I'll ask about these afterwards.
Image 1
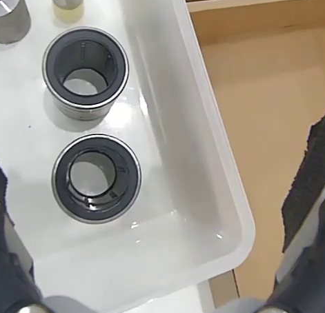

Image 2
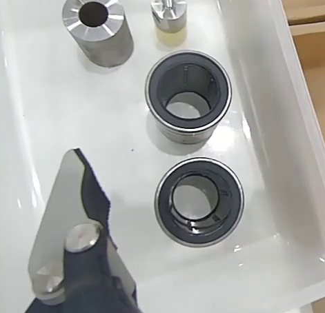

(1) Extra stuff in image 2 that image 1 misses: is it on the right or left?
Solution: left
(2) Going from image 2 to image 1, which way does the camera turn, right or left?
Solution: right
